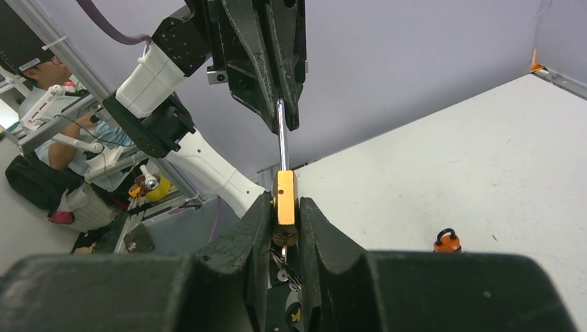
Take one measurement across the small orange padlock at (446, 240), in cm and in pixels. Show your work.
Physical size ≈ 3.9 cm
Edges: (436, 240), (459, 240)
Apparent size = 459 - 436 = 23 px
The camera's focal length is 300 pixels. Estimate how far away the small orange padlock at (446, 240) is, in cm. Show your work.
Distance from the camera = focal length × physical size / apparent size = 300 × 3.9 / 23 = 50.9 cm
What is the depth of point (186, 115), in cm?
52.1
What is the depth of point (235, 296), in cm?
4.9
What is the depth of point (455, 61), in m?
0.789
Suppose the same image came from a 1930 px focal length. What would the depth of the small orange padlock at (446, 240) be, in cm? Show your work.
Distance from the camera = focal length × physical size / apparent size = 1930 × 3.9 / 23 = 327.3 cm
